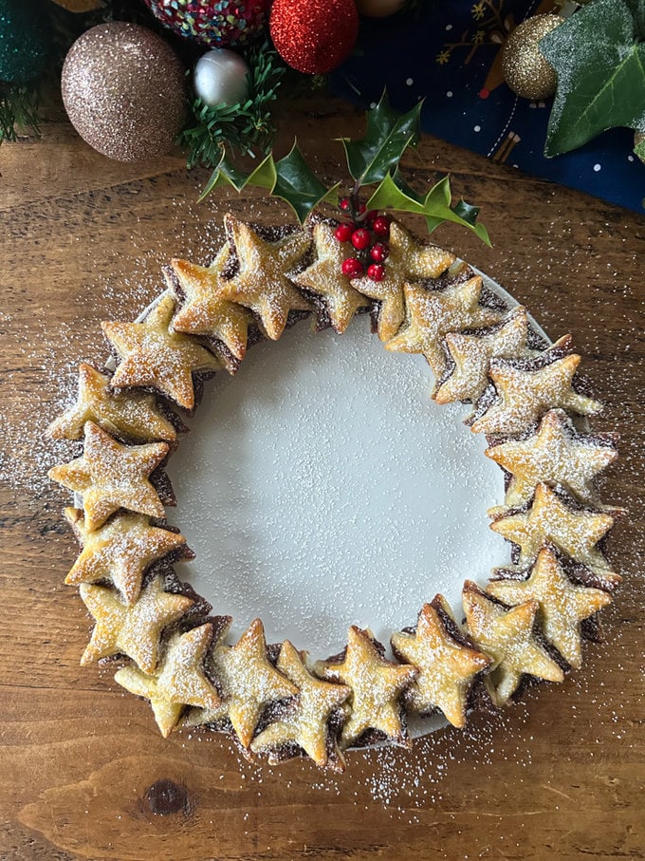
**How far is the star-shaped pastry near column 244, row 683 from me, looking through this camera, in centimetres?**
approx. 60.5 cm

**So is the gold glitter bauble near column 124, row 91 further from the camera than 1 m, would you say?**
no

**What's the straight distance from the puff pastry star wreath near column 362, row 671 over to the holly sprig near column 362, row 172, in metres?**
approx. 0.261 m

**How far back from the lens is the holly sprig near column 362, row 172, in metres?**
approx. 0.593 m

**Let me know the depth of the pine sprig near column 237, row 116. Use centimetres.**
approx. 60.2 cm

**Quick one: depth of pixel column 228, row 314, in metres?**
approx. 0.603 m

